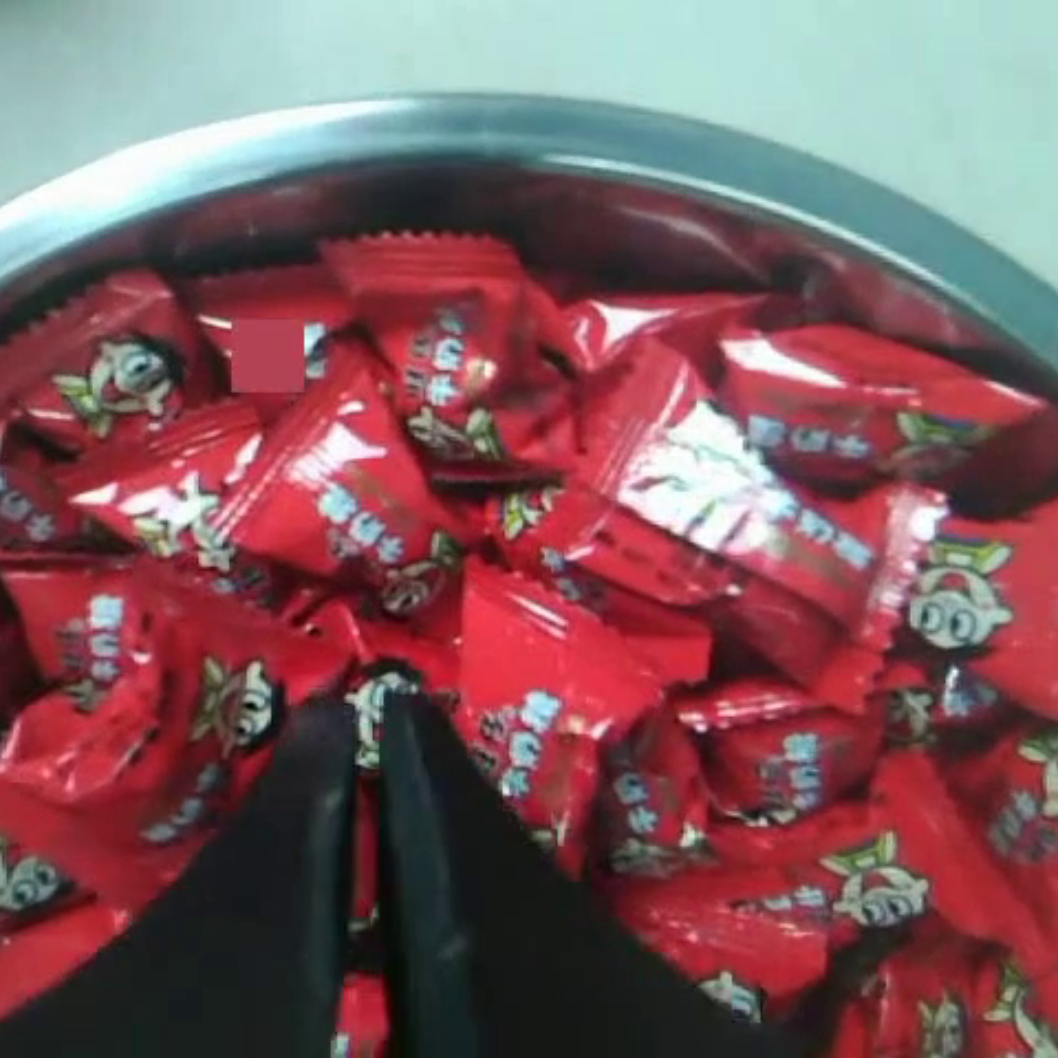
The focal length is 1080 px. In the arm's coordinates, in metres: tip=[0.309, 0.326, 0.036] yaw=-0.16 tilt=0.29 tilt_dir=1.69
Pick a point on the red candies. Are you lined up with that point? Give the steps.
Red candies: pixel (336, 497)
Going straight down, the gripper lands at: (382, 711)
Offset right in the picture ≈ -0.007 m
Offset up in the picture ≈ 0.027 m
Picture right, in the arm's axes = (cos(yaw), sin(yaw)) = (cos(-0.16), sin(-0.16)) = (0.987, -0.159)
Picture up, in the arm's axes = (-sin(yaw), cos(yaw)) = (0.159, 0.987)
Move = offset right · picture right + offset up · picture up = -0.007 · (0.987, -0.159) + 0.027 · (0.159, 0.987) = (-0.003, 0.028) m
Target = tip + move = (0.309, 0.326) + (-0.003, 0.028) = (0.306, 0.354) m
Distance to move = √((-0.003)² + 0.028²) = 0.028 m
Lined up (within 0.02 m)? 0.028 ≥ 0.02, so no
